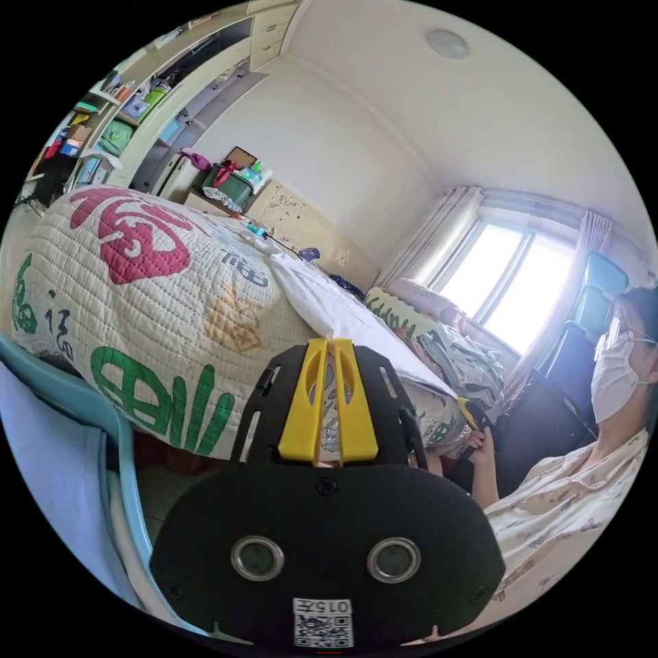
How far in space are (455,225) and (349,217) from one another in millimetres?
2144

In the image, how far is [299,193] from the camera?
2.99 m

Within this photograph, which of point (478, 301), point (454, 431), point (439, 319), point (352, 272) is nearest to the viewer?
point (454, 431)

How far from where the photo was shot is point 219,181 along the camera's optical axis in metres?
2.04

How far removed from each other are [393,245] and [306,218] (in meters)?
2.07

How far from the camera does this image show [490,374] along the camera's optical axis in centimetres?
93.4

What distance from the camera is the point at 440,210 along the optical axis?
10.755 ft

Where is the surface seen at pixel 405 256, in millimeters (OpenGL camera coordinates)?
(1557, 1675, -3722)

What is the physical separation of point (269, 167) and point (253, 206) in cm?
82.5

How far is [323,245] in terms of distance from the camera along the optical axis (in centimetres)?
361.9

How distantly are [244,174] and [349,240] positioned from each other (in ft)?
7.82

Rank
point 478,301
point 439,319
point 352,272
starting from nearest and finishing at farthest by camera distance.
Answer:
point 439,319
point 478,301
point 352,272

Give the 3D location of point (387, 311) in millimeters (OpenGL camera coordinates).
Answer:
(704, 305, -2375)

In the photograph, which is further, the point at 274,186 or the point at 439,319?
the point at 274,186

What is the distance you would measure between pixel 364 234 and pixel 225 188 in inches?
111.77

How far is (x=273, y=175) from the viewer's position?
2.66m

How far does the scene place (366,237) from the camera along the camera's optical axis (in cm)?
381.8

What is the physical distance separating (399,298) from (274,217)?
260.7 centimetres

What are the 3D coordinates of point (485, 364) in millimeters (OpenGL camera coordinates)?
(943, -181, -949)

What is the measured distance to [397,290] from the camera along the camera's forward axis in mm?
2754

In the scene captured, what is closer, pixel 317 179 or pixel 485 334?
pixel 485 334

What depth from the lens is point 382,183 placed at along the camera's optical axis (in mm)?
3229

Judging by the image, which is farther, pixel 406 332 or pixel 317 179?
pixel 317 179
